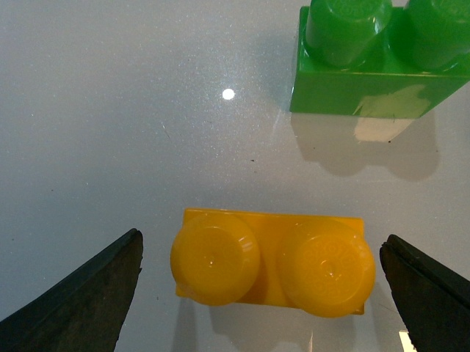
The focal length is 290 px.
How far do I shift left or right to line up with the yellow block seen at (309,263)? Tell me briefly.
Answer: That's 1 centimeter right.
What depth does the camera see the yellow block at? Tell me briefly.
Answer: It's about 8 centimeters away.
